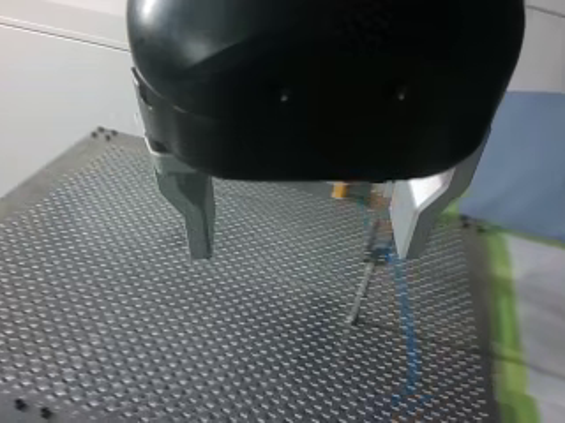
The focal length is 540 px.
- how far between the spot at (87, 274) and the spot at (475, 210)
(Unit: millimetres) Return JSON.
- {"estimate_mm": 871}
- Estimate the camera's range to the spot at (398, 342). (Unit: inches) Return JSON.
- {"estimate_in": 29.1}
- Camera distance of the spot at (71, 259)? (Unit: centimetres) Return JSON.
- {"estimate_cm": 76.1}
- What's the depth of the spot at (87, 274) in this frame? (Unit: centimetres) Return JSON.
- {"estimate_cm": 74.3}
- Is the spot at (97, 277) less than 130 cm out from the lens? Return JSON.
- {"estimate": true}
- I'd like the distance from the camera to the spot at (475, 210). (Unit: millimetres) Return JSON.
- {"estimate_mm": 1236}
